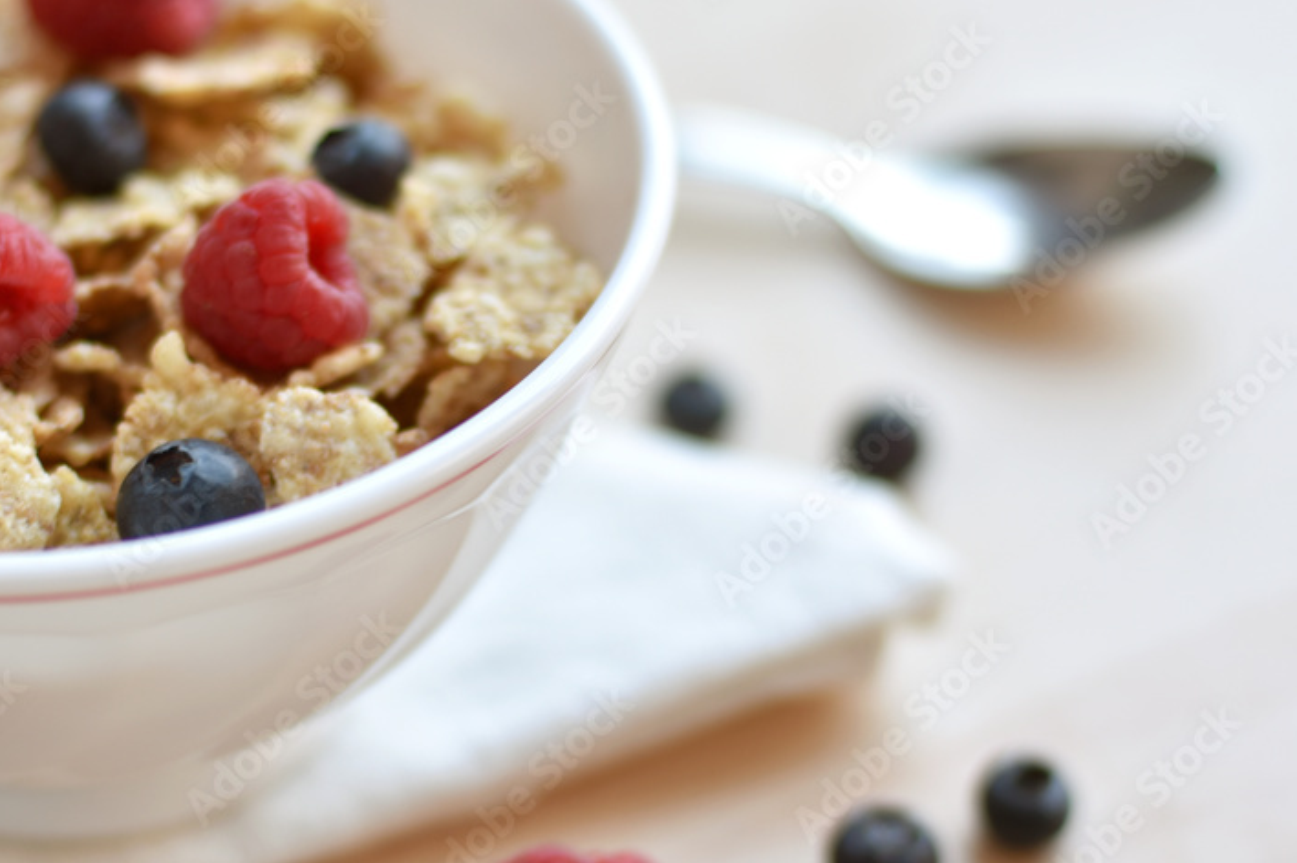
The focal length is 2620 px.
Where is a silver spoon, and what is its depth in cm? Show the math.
Position in the image: (952, 194)
Edges: (681, 169), (1189, 205)
Apparent span = √((1189 - 681)² + (205 - 169)²) = 509 px
Actual span ≈ 7.3 cm
Distance from the camera = focal length × actual span / apparent span = 2620 × 7.3 / 509 = 37.6 cm
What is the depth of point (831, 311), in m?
0.367
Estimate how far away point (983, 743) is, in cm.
31.1
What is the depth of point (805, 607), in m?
0.310
